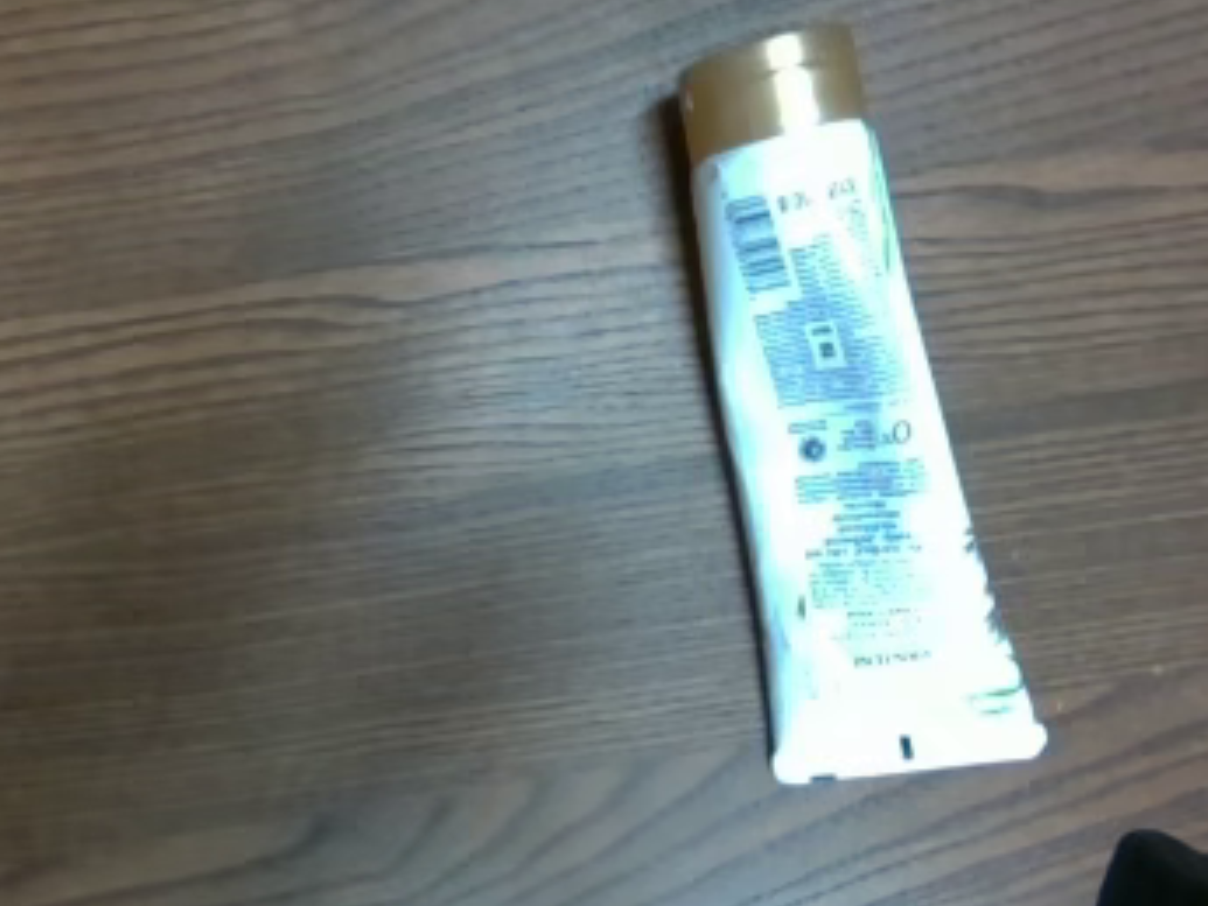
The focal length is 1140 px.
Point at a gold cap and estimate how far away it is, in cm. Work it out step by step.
Position in the image: (775, 85)
Opposite edges: (684, 114), (856, 64)
Apparent span = √((856 - 684)² + (114 - 64)²) = 179 px
True span ≈ 4.6 cm
Depth = focal length · true span / apparent span = 1140 · 4.6 / 179 = 29.3 cm
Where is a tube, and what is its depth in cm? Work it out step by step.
Position in the image: (894, 676)
Opposite edges: (715, 57), (914, 767)
Apparent span = √((914 - 715)² + (767 - 57)²) = 737 px
True span ≈ 20.8 cm
Depth = focal length · true span / apparent span = 1140 · 20.8 / 737 = 32.2 cm
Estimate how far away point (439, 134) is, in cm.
33.5
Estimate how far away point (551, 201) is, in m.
0.337
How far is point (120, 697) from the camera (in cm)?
34.6
